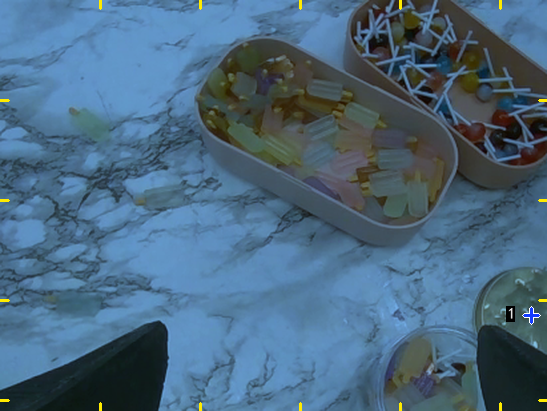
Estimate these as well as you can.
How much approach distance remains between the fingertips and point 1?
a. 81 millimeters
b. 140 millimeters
b

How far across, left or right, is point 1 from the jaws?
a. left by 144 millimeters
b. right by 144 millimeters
b

